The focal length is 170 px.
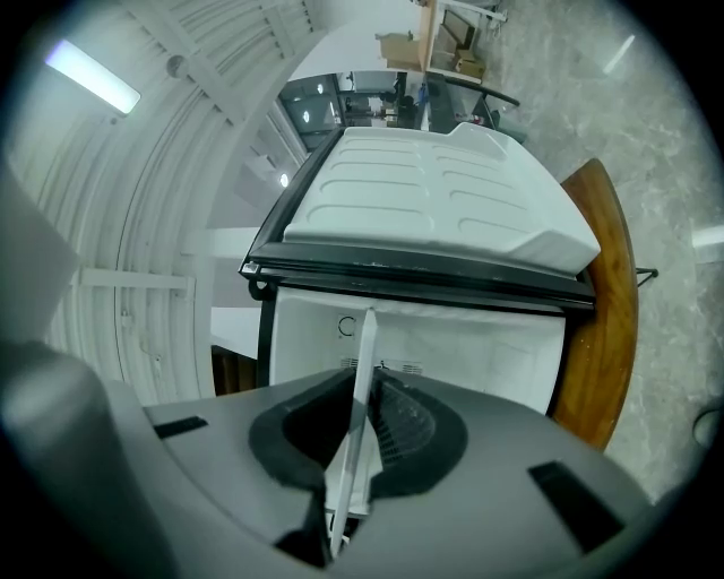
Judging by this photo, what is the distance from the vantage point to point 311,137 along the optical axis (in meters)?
5.157

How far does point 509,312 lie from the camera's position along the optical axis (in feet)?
0.584

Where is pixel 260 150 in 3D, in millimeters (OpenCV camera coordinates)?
(-3130, -4347, 4038)

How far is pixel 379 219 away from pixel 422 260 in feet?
0.222

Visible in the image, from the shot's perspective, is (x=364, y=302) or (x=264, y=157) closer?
(x=364, y=302)

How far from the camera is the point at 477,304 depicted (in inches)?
6.74

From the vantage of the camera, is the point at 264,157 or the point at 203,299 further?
the point at 264,157

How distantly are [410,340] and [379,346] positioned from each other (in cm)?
7.6

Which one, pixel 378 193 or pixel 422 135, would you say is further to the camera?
pixel 422 135

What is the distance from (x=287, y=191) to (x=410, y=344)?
0.396m

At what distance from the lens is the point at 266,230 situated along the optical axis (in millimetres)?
174

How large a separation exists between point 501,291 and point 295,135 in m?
8.036

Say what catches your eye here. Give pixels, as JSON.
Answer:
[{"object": "shelf", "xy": [362, 386]}]

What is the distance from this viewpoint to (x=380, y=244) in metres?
0.158

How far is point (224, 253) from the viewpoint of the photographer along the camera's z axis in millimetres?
1167

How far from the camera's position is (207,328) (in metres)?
1.365

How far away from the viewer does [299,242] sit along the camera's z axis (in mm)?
170

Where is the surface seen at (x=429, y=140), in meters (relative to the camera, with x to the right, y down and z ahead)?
(0.144, -0.313, 0.278)
